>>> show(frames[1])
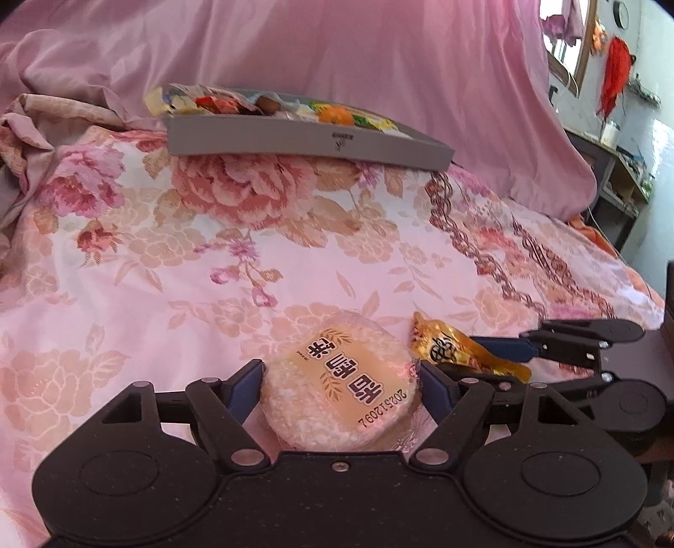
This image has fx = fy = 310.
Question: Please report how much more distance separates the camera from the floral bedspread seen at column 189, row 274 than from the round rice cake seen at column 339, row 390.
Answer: That's about 0.092 metres.

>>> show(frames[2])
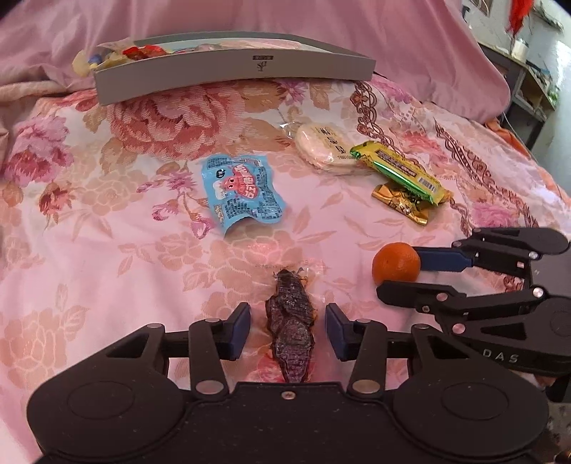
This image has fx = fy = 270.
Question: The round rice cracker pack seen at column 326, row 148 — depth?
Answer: I'd say 0.255 metres.

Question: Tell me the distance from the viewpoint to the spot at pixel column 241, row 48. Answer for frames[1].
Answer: Somewhere near 0.363 metres.

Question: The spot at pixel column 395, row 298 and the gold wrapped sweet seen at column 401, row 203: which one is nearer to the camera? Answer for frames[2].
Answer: the spot at pixel column 395, row 298

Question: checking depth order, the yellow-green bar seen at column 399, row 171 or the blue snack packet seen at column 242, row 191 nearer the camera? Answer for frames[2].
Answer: The blue snack packet, it seems.

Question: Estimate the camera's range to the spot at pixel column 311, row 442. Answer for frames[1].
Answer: Maybe 0.106 metres.

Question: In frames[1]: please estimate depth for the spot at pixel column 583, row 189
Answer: It's about 0.569 metres away.

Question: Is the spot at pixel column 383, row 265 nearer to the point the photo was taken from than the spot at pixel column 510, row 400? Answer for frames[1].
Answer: No

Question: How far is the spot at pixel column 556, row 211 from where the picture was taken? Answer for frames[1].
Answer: Roughly 0.599 metres.

